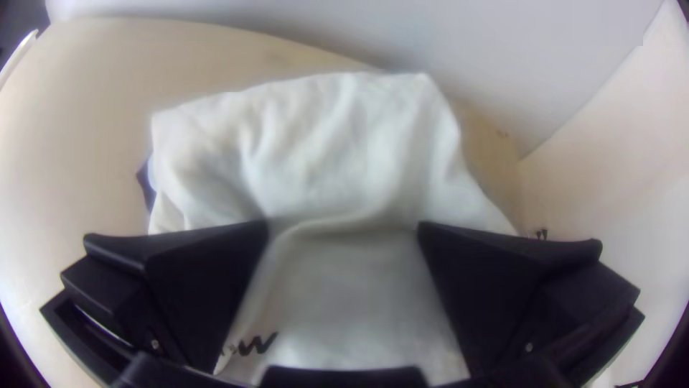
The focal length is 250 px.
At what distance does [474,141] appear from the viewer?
0.25 meters

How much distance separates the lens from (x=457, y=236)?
74 millimetres

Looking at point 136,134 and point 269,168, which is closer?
point 269,168

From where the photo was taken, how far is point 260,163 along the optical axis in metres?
0.11

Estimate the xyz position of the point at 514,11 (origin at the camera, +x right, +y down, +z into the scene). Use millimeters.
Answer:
(279, -253, 274)

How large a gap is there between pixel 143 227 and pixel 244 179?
4.16 inches

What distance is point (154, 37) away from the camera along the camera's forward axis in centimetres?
22.0

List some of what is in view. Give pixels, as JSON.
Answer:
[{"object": "white t-shirt", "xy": [344, 159]}]

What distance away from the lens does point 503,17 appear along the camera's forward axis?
293 millimetres

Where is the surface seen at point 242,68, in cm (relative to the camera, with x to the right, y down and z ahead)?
(-10.5, -9.8, 22.4)

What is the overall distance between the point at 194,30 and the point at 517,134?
2.251 feet

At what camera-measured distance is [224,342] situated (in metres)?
0.06

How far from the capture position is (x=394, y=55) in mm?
428

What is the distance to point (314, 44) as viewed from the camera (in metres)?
0.45

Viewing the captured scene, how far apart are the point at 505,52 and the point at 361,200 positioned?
1.390ft

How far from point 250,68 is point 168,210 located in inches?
6.90

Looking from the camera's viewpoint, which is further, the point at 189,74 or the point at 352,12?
the point at 352,12

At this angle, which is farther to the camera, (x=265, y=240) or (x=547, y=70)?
(x=547, y=70)
